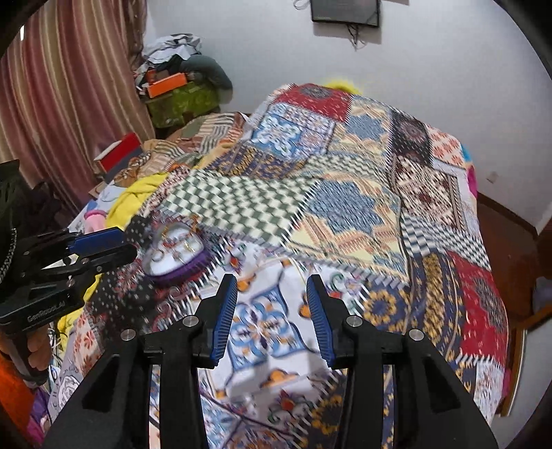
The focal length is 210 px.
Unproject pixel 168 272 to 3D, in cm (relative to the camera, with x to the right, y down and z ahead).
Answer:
(-13.0, 5.7, 25.1)

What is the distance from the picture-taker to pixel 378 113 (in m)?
0.552

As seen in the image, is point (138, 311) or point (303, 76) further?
point (303, 76)

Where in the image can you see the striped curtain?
(69, 86)

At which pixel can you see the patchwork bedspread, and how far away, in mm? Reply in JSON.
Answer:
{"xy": [345, 214], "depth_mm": 316}

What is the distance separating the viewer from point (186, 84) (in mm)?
1196

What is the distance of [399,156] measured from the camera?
0.485 m

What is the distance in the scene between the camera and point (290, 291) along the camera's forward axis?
24.2 centimetres

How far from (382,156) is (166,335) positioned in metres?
0.589

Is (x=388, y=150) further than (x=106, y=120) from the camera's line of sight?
No

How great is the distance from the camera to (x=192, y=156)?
829 millimetres

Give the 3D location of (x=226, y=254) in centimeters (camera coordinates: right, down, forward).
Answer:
(-6.0, 3.7, 29.4)

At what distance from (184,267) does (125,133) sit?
1752 millimetres

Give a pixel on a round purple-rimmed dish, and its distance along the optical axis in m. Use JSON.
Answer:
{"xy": [176, 254], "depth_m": 0.277}

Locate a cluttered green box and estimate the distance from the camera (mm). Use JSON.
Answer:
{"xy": [179, 100], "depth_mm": 1228}

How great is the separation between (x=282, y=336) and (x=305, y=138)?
0.514m

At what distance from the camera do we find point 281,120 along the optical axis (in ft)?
1.831

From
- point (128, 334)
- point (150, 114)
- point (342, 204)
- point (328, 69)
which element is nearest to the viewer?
point (128, 334)

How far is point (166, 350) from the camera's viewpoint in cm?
6.0

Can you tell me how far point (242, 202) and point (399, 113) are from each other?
0.639 meters

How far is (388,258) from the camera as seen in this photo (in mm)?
251
